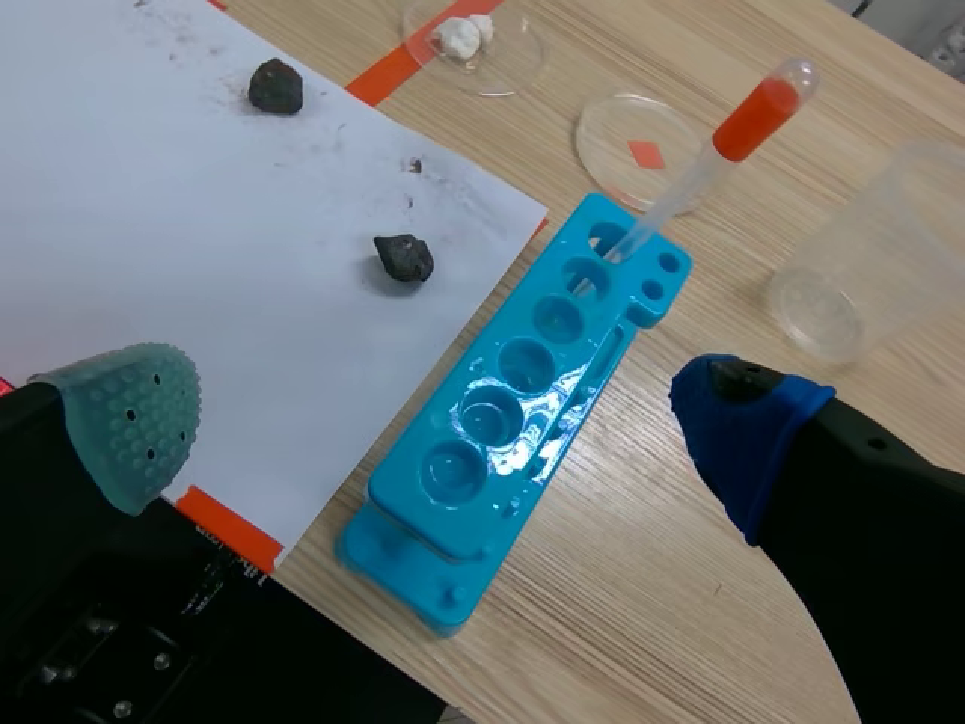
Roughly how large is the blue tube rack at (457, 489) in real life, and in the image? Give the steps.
Actual size ≈ 16.7 cm
Opposite edges: (390, 591), (633, 217)
Size in pixels = sqrt((633 - 390)^2 + (591 - 217)^2) = 446 px
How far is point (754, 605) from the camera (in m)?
0.25
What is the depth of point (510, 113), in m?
0.34
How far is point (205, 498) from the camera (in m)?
0.22
